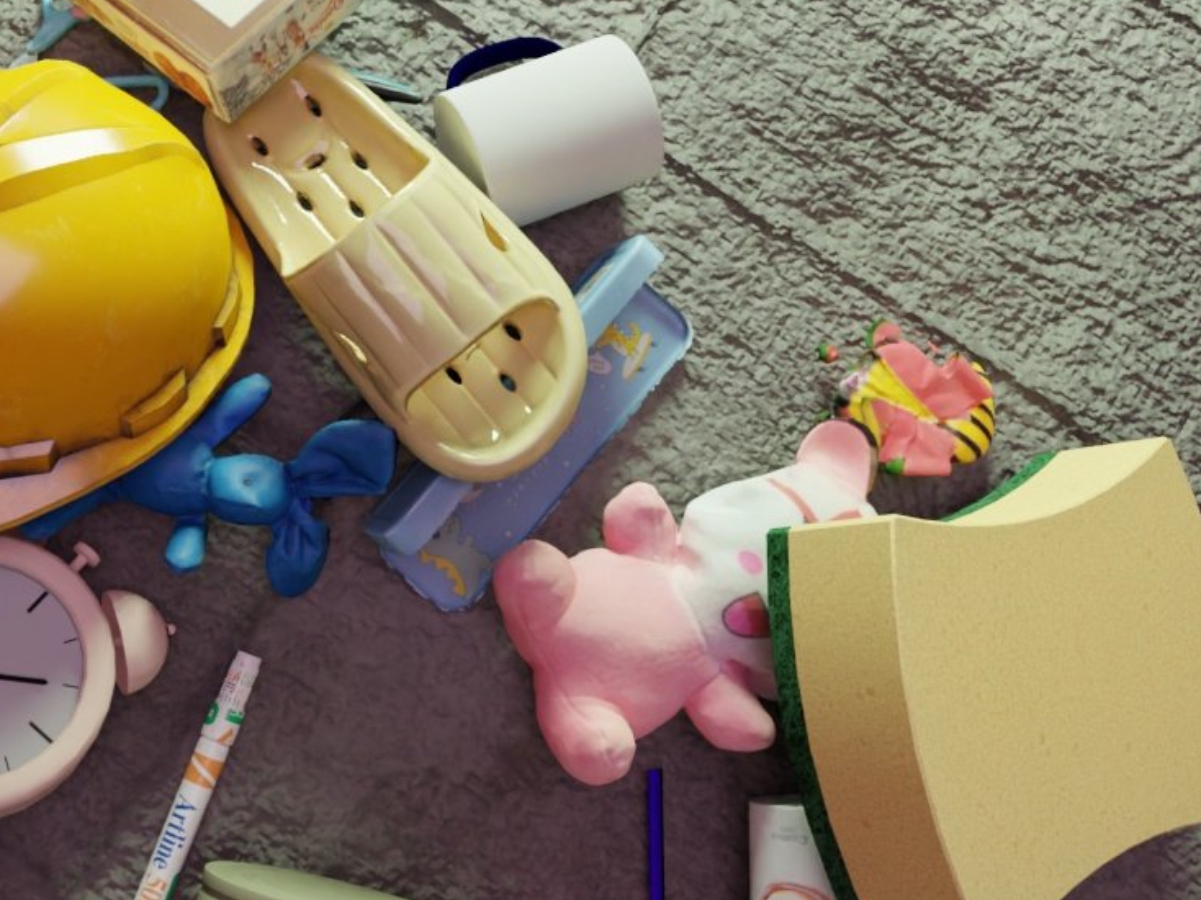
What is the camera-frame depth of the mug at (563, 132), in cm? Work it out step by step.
Edges: (440, 151), (659, 107)
Physical size across the line of sight: about 11.8 cm
Size in pixels = sqrt((659 - 440)^2 + (151 - 107)^2) = 223 px
Focal length: about 1500 px
Depth = focal length * physical size / size in pixels = 1500 * 11.8 / 223 = 79.4 cm
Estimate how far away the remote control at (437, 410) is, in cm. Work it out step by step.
Edges: (332, 349), (541, 349)
Physical size across the line of sight: about 10.6 cm
Size in pixels = 541 - 332 = 209 px
Depth = focal length * physical size / size in pixels = 1500 * 10.6 / 209 = 76.1 cm
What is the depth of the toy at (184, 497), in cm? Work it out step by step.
Edges: (21, 532), (395, 440)
Physical size across the line of sight: about 18.8 cm
Size in pixels = sqrt((395 - 21)^2 + (532 - 440)^2) = 385 px
Depth = focal length * physical size / size in pixels = 1500 * 18.8 / 385 = 73.2 cm
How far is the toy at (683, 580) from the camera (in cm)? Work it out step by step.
Edges: (506, 633), (875, 512)
Physical size across the line of sight: about 19.6 cm
Size in pixels = sqrt((875 - 506)^2 + (633 - 512)^2) = 388 px
Depth = focal length * physical size / size in pixels = 1500 * 19.6 / 388 = 75.8 cm
